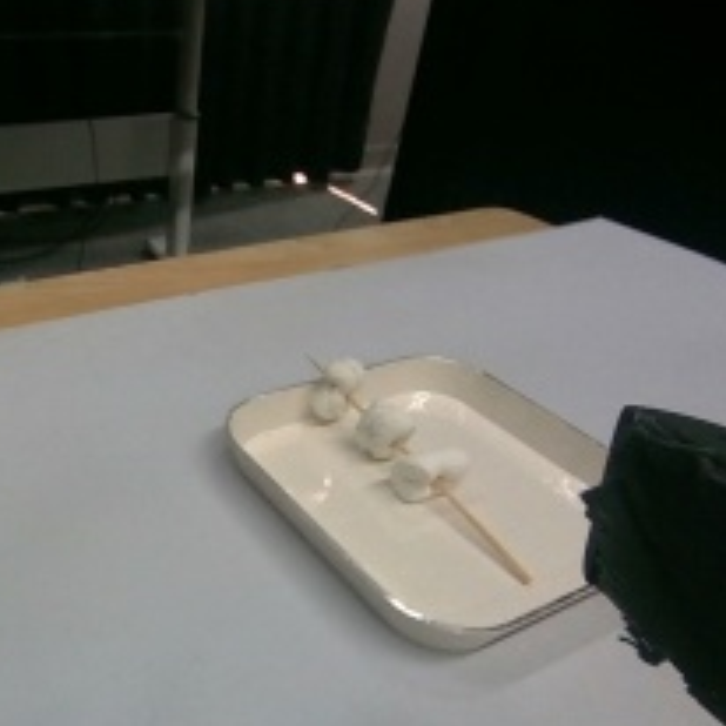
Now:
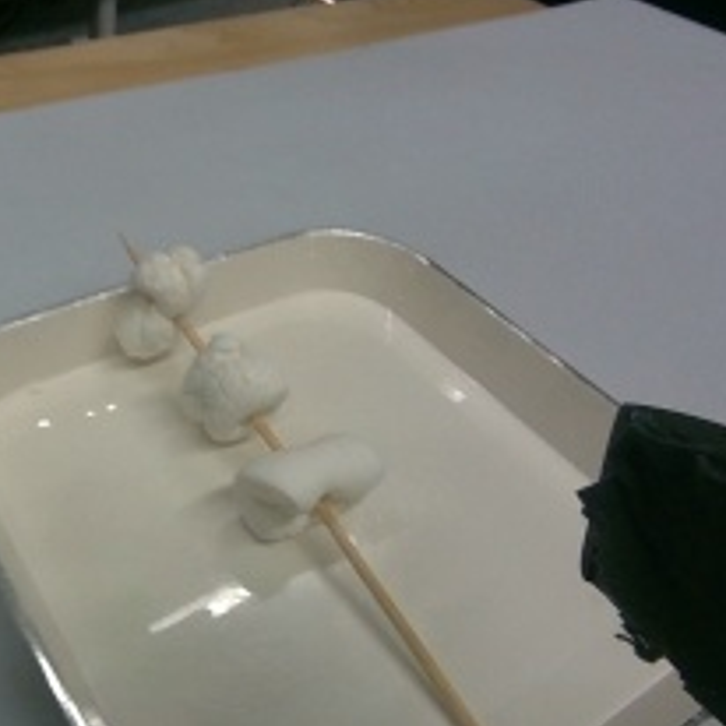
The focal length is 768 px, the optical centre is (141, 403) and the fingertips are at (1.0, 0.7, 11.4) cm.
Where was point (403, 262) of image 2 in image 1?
[470, 374]
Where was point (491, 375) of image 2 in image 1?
[531, 437]
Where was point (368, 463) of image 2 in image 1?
[463, 460]
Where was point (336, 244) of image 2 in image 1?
[431, 364]
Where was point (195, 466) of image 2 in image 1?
[365, 470]
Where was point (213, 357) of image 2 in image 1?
[375, 411]
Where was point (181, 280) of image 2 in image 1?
[352, 374]
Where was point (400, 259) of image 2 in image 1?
[468, 372]
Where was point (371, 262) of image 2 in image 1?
[452, 375]
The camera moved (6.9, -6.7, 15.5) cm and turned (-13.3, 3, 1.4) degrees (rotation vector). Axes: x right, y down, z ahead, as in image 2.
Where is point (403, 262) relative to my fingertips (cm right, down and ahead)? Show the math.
Same point in image 1: (470, 374)
Lens distortion: small
Corrected for the turn = (470, 374) rotated by (13.3, -3, -1.4) degrees = (432, 185)
Shift in y = 185 - 262 = -77 px
Pixels from centre = 185 - 403 = -218 px
Depth = (focal length * move down - pixels from centre * move ahead) / shift = (768 * (-6.7) - (-218) * 15.5) / (-77) = (-5145.6 - (-3379)) / (-77) = -1766.6 / (-77) = 22.9 cm
Right of the camera = (x - centre x) * depth / focal length = (403 - 141) * 22.9 / 768 = 7.8 cm
Down from the camera = (y - centre y) * depth / focal length = (262 - 403) * 22.9 / 768 = -4.2 cm
From the fingertips = (right, down, depth) - fingertips = (7.8, -4.2, 22.9) - (1.0, 0.7, 11.4) = (6.8, -4.9, 11.5) cm
Would closing now pinch that exact spot? no
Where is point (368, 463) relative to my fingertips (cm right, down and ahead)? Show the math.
Same point in image 1: (463, 460)
Lens distortion: small
Corrected for the turn = (463, 460) rotated by (13.3, -3, -1.4) degrees = (419, 274)
Shift in y = 274 - 463 = -189 px
Pixels from centre = 274 - 403 = -129 px
Depth = (focal length * move down - pixels from centre * move ahead) / shift = (768 * (-6.7) - (-129) * 15.5) / (-189) = (-5145.6 - (-1999.5)) / (-189) = -3146.1 / (-189) = 16.6 cm
Right of the camera = (x - centre x) * depth / focal length = (368 - 141) * 16.6 / 768 = 4.9 cm
Down from the camera = (y - centre y) * depth / focal length = (463 - 403) * 16.6 / 768 = 1.3 cm
From the fingertips = (right, down, depth) - fingertips = (4.9, 1.3, 16.6) - (1.0, 0.7, 11.4) = (3.9, 0.6, 5.2) cm
Would closing now pinch that exact spot? no
